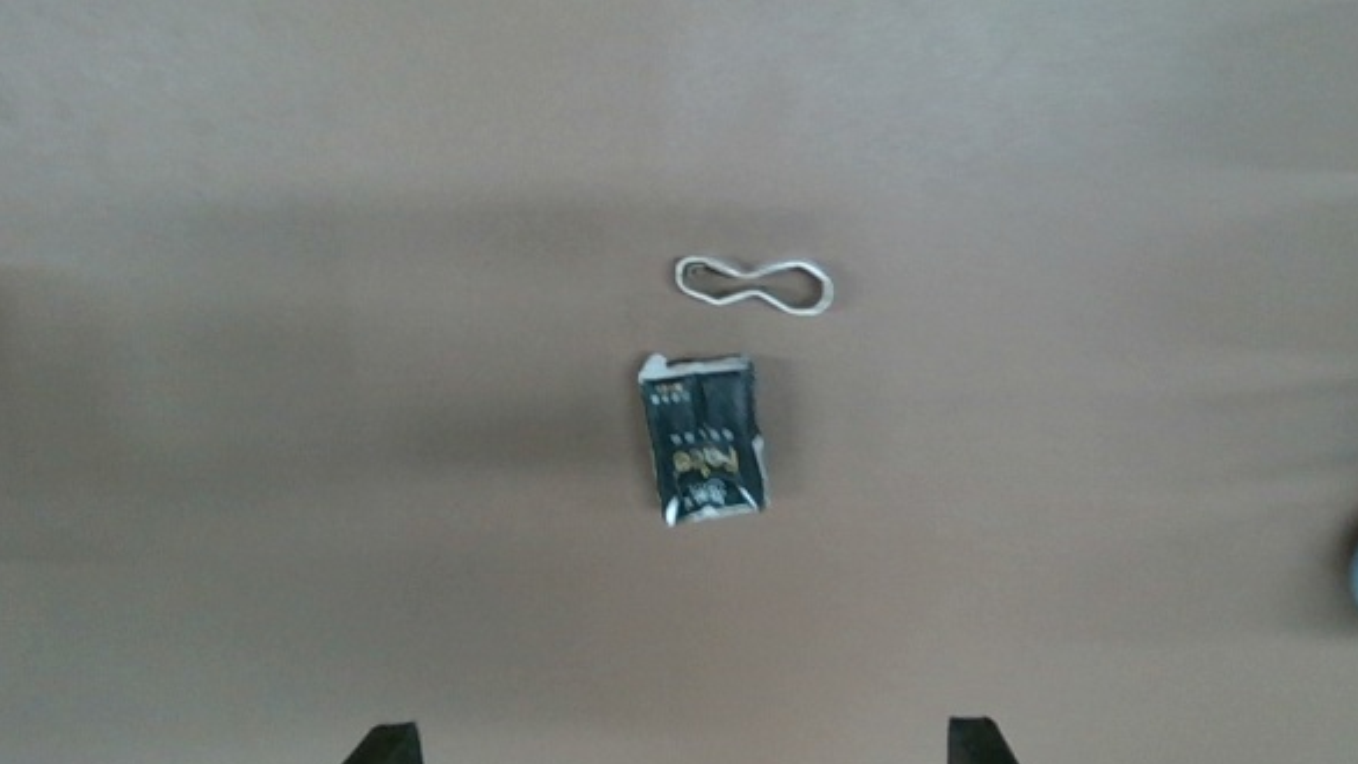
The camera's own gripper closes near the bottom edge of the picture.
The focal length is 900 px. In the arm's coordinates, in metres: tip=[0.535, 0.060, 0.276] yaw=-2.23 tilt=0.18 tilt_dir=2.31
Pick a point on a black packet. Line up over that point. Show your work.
Black packet: at (697, 400)
Where the gripper would land: (733, 377)
Offset right in the picture ≈ -0.017 m
Offset up in the picture ≈ -0.011 m
Picture right, in the arm's axes = (cos(yaw), sin(yaw)) = (cos(-2.23), sin(-2.23)) = (-0.612, -0.790)
Picture up, in the arm's axes = (-sin(yaw), cos(yaw)) = (0.790, -0.612)
Move = offset right × picture right + offset up × picture up = -0.017 × (-0.612, -0.790) + (-0.011) × (0.790, -0.612) = (0.002, 0.020) m
New position = tip + move = (0.535, 0.060) + (0.002, 0.020) = (0.537, 0.080) m
Length of the move = √(0.002² + 0.020²) = 0.02010 m
Lined up already (within 0.02 m)? 0.02010 ≥ 0.02, so no
